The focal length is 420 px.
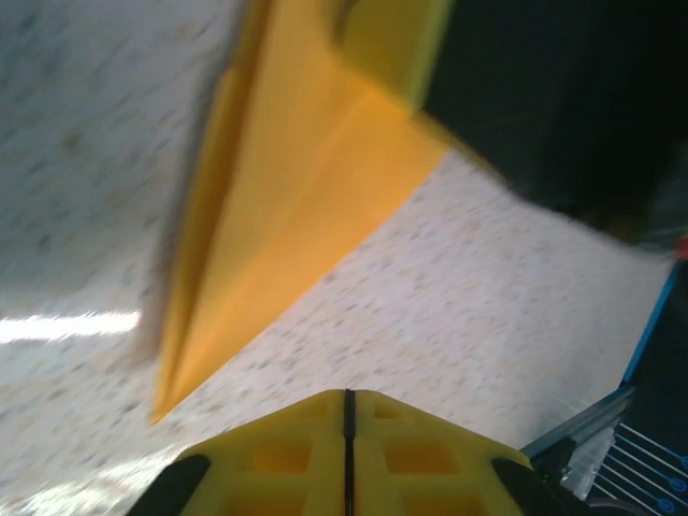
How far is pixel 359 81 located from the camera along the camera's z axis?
13.5 cm

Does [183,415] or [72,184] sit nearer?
[72,184]

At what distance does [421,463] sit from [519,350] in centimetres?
25.4

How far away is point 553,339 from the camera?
331 mm

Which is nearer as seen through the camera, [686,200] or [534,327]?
[686,200]

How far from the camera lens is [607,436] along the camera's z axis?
603mm

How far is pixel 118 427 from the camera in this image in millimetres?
127

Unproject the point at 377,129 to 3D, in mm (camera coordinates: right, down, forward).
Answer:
(12, -45, 146)

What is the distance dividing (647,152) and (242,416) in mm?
148

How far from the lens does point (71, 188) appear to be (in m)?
0.098

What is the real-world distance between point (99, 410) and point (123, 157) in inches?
2.90

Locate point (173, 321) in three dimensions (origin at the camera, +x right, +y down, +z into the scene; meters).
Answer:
(-0.050, 0.019, 0.123)

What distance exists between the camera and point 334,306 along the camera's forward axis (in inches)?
6.54

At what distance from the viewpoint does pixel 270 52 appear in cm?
11.4

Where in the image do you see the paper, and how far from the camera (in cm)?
[297, 204], 13.6 cm

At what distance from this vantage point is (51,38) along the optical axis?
87mm

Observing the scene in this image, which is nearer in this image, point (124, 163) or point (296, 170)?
point (124, 163)

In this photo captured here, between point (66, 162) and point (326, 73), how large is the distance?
0.246 ft
